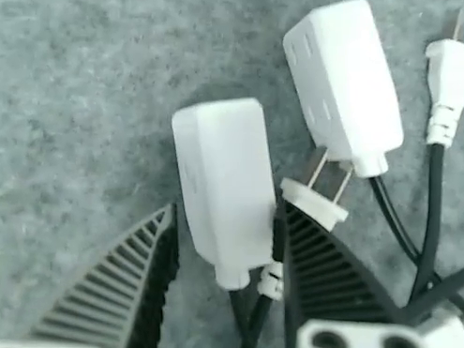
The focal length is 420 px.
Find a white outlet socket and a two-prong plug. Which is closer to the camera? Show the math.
White outlet socket: at (220, 181), depth ≈ 12.0 cm
Two-prong plug: at (313, 197), depth ≈ 14.2 cm
Depths: 12.0 < 14.2
Answer: white outlet socket
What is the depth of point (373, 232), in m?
0.16
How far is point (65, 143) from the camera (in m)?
0.14
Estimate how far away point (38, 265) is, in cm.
13.7
